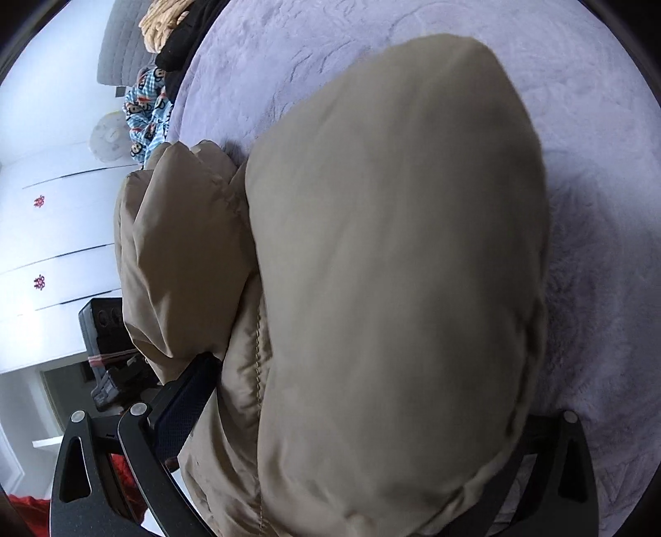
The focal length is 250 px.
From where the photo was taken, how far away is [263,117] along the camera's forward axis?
171 millimetres

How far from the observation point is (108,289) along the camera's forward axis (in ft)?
4.628

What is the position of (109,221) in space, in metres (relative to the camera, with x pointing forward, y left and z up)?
(1.463, 1.712, 0.486)

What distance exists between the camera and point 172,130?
440 mm

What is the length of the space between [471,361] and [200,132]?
427 mm

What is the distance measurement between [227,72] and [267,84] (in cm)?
13.9

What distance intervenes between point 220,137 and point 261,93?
0.105m

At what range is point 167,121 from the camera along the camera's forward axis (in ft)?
1.575

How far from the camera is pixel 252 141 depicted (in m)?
0.189

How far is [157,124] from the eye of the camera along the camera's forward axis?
563 mm

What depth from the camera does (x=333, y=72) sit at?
0.107 meters

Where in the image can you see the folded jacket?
(393,269)

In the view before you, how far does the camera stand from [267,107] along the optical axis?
0.542ft

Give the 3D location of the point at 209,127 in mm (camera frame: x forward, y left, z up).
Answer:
(277, 157, 212)
